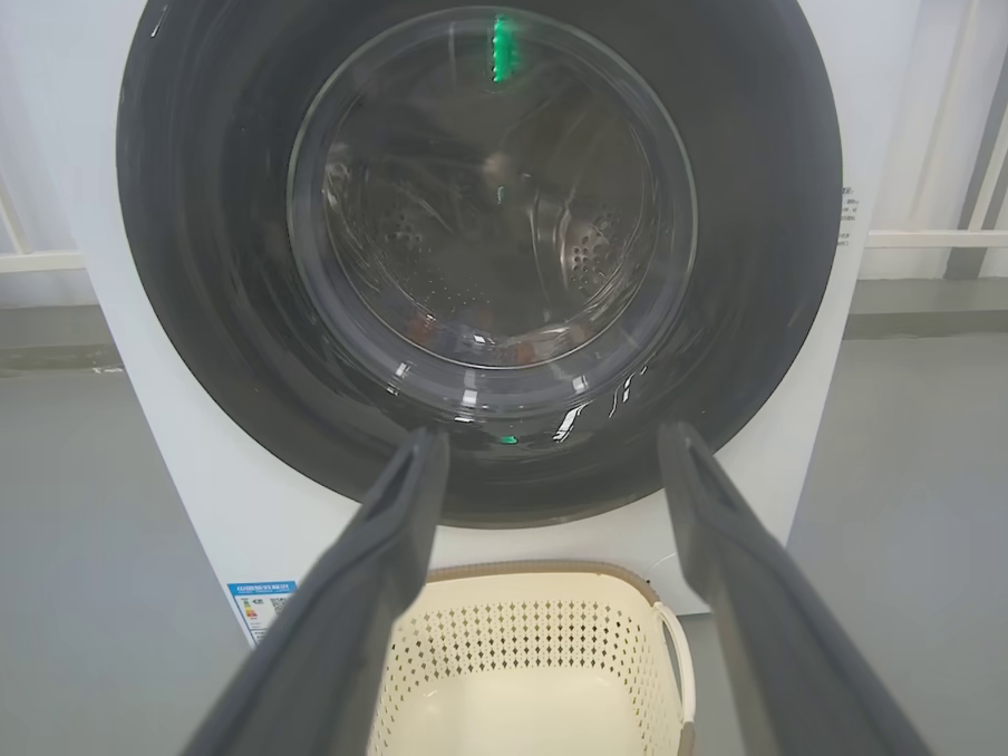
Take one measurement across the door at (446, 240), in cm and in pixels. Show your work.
True span ≈ 46.4 cm
Edge pixels: (129, 240), (835, 240)
Span in the image = 835 - 129 = 706 px
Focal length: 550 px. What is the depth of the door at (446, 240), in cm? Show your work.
Distance from the camera = focal length · true span / span in the image = 550 · 46.4 / 706 = 36.1 cm
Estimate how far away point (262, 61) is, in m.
0.316
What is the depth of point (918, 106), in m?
1.125
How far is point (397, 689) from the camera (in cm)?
51.1
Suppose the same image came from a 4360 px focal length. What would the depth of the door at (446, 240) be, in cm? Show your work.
Distance from the camera = focal length · true span / span in the image = 4360 · 46.4 / 706 = 286.5 cm
